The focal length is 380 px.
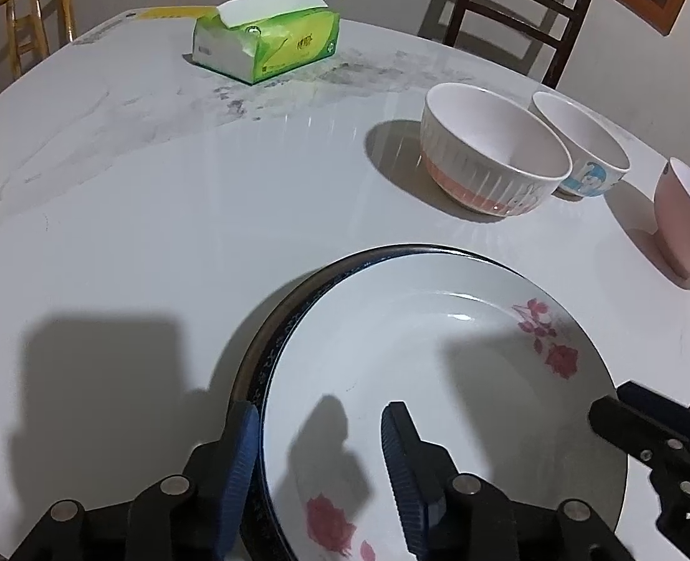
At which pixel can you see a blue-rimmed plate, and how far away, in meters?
[268, 364], 0.135 meters

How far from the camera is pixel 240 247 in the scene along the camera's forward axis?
0.21 metres

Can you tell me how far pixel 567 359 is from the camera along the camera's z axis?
0.572 feet

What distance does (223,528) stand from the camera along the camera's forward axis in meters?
0.07

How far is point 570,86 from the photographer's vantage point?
0.98m

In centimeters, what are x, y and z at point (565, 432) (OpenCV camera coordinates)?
(11.5, 7.5, 16.3)

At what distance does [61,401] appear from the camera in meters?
0.14

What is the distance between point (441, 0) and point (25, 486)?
1261 mm

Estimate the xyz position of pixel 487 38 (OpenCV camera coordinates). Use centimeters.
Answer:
(44.0, -73.8, 94.0)

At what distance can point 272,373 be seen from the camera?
132 millimetres

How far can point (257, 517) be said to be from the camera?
4.03 inches

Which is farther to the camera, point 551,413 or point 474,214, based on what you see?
point 474,214

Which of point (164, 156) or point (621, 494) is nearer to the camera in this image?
point (621, 494)

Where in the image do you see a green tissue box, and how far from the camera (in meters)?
(265, 40), 0.303 meters

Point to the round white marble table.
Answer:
(103, 215)

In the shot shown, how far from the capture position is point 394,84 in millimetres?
379

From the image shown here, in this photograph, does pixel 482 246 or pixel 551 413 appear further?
pixel 482 246

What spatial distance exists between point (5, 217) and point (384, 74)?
399 millimetres

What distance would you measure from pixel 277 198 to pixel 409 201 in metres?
0.09

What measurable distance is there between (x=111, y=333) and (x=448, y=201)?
237mm
